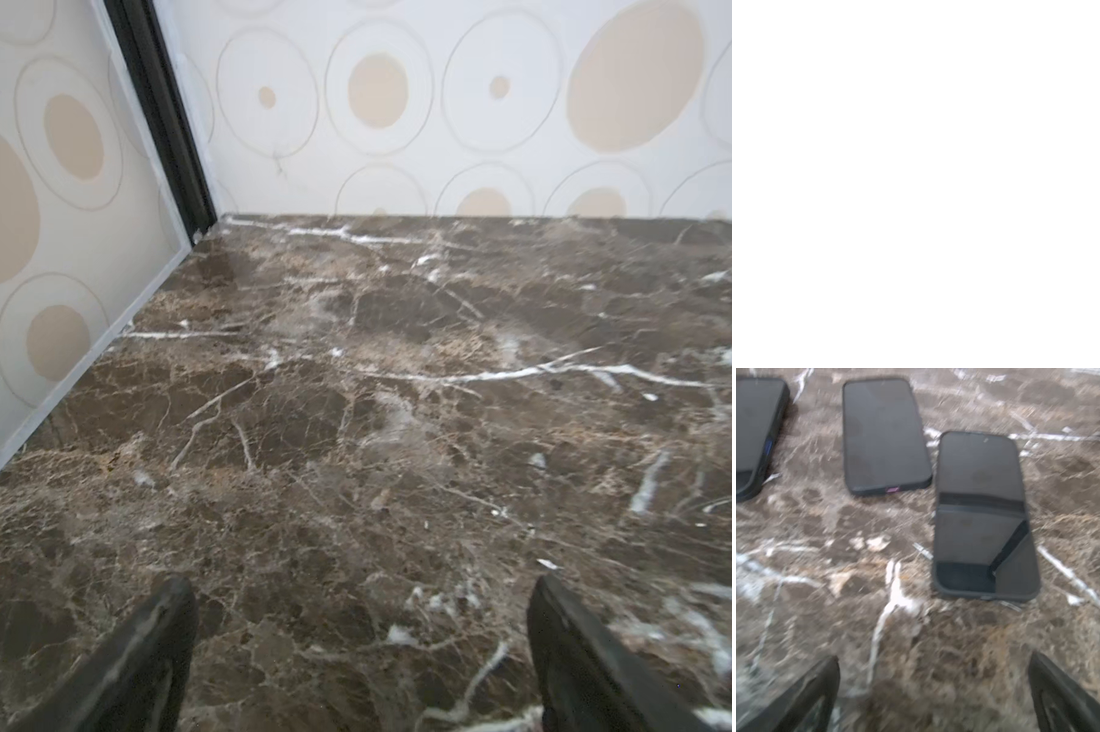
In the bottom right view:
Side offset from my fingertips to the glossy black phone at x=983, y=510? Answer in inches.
1.6 in right
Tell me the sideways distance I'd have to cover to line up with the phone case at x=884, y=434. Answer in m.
0.044 m left
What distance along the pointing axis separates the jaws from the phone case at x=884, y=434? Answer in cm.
Roughly 15.3 cm
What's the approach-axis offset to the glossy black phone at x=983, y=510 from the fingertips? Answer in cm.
Roughly 9.1 cm
